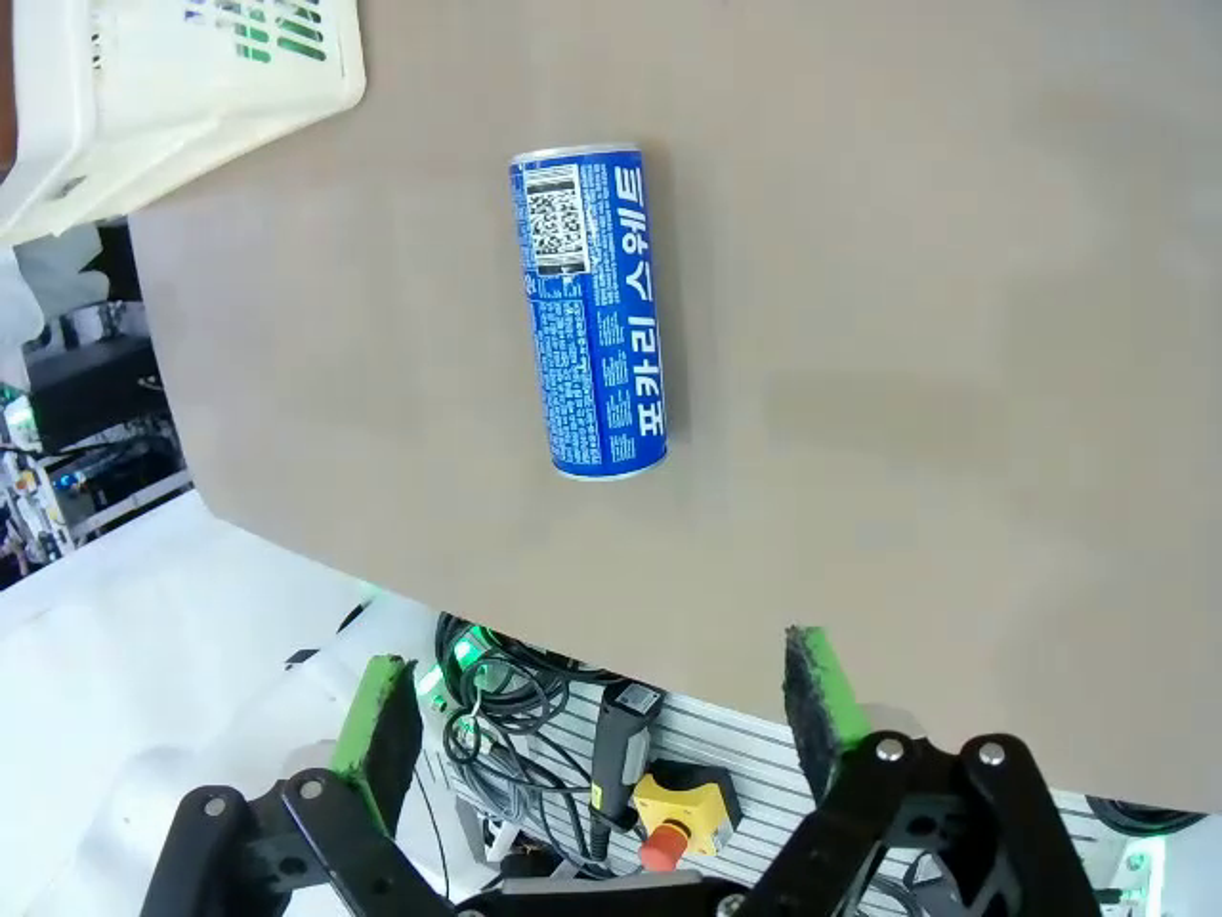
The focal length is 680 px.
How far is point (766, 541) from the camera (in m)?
0.290
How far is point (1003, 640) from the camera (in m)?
0.260
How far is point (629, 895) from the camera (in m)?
0.077
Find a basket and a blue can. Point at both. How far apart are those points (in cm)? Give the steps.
Basket: at (142, 94), depth ~ 21.7 cm
Blue can: at (579, 195), depth ~ 22.7 cm
Offset in the image plane ~ 20.4 cm
Depth offset = 22.7 - 21.7 = 1.0 cm
Straight-line distance = sqrt(offset in the image plane**2 + depth offset**2) = sqrt(20.4**2 + 1.0**2) = 20.4 cm
